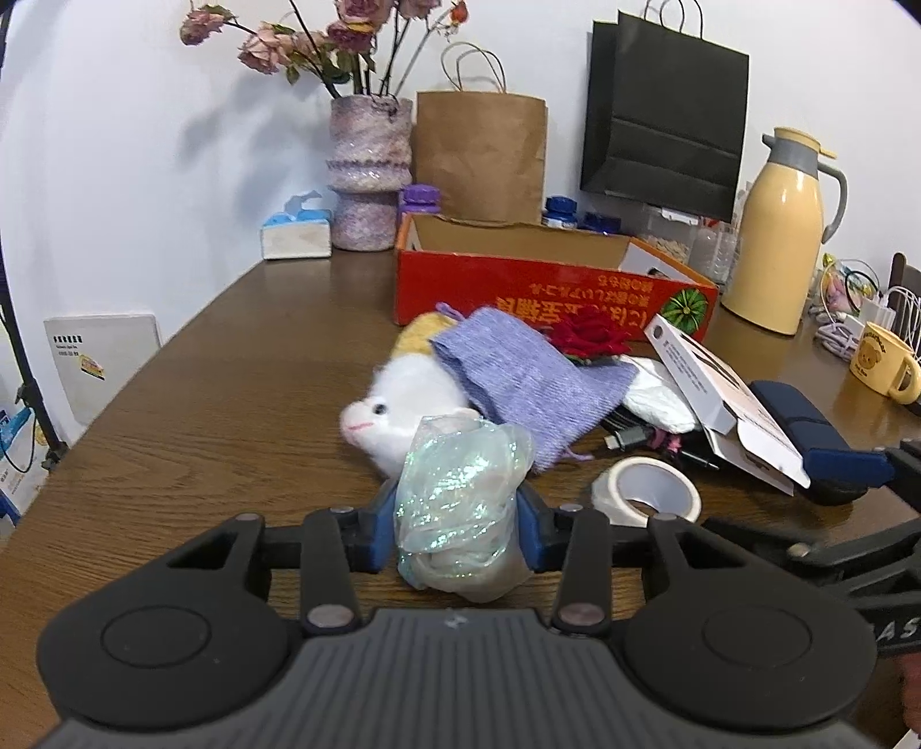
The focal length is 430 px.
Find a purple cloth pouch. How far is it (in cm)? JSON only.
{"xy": [513, 375], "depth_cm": 22.0}
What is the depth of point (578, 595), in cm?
6.4
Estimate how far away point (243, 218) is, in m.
0.668
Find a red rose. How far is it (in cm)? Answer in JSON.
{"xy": [586, 334], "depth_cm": 27.4}
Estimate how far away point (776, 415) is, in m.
0.259
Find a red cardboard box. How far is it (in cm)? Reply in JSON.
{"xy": [539, 274], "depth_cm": 35.6}
